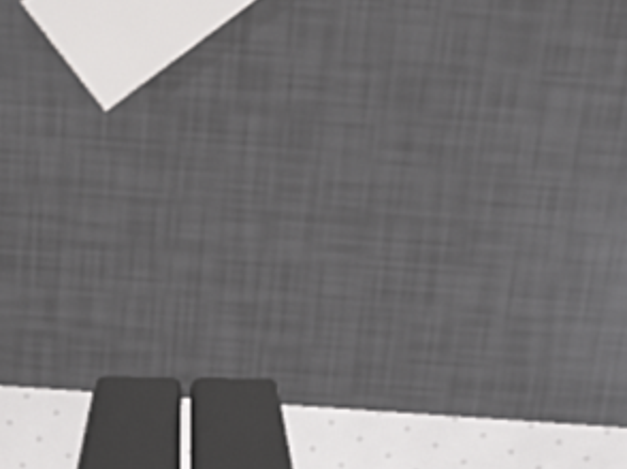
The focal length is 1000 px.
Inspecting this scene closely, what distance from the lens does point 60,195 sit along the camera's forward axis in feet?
1.37

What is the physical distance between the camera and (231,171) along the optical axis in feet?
1.39

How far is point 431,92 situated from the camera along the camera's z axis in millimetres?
423

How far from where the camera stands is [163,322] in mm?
440

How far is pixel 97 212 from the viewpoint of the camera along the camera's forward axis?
1.385ft

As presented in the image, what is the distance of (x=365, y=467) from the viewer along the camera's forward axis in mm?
472
